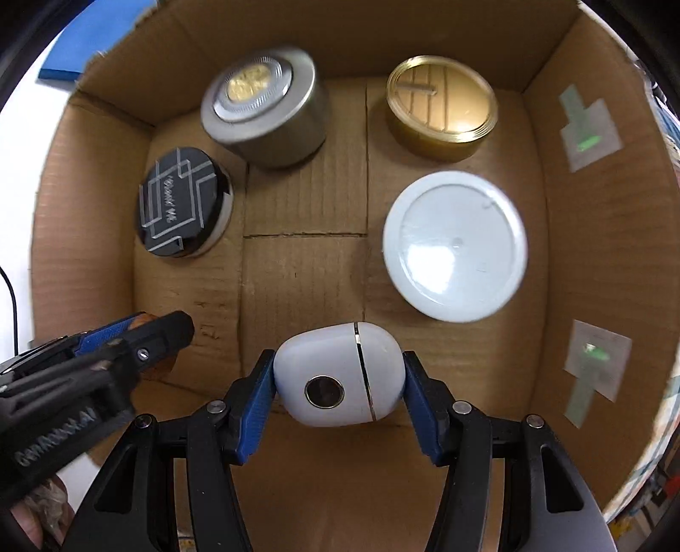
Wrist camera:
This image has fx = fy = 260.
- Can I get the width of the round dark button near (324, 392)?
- The round dark button near (324, 392): about 1.5 cm.
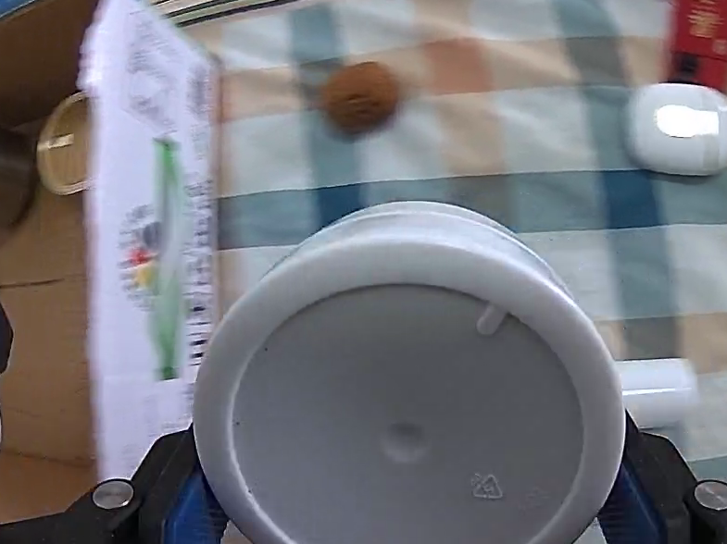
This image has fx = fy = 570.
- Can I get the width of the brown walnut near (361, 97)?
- The brown walnut near (361, 97): about 4.1 cm.
